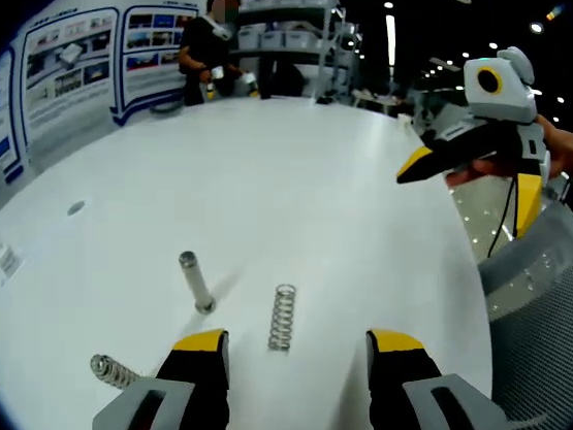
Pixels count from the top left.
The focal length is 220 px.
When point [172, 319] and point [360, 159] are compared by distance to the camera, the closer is point [172, 319].
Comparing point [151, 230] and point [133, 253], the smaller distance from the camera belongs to point [133, 253].
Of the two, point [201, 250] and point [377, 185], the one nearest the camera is point [201, 250].
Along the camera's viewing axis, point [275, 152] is 0.431 m out.
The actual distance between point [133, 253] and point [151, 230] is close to 0.038 m.
